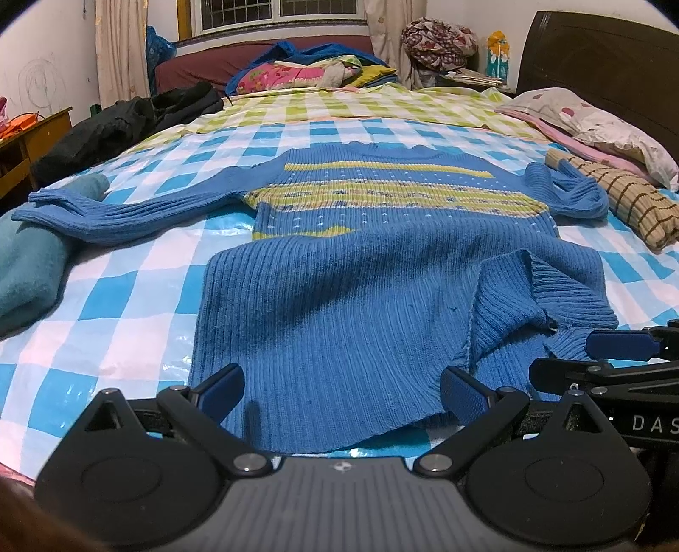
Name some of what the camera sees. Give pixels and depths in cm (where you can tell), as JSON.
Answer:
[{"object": "small blue knit sweater", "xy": [361, 272], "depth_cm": 21.9}, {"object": "checked tan roll", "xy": [620, 200]}, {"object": "teal garment", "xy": [26, 263]}]

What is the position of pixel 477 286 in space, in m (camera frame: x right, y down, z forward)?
(0.092, -0.005, 0.204)

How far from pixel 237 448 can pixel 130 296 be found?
0.233 m

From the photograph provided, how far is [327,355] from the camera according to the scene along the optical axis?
7.39 inches

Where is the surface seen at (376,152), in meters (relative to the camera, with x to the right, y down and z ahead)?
(0.048, -0.205, 0.423)

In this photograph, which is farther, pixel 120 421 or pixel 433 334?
pixel 433 334

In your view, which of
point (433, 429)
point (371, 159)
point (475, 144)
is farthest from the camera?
point (475, 144)

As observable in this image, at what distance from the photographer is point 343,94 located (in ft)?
3.326

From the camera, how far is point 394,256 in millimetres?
225

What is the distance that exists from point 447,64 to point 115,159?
195.7cm

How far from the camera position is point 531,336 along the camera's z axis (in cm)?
19.2

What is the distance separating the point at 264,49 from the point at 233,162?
187.3 centimetres

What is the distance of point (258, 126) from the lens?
2.055 ft

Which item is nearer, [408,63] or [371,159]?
[371,159]

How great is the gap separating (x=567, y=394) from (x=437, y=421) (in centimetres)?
8.9

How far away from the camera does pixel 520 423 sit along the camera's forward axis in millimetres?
80

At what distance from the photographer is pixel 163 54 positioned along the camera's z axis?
155.2 centimetres

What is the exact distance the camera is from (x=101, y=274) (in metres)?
0.249
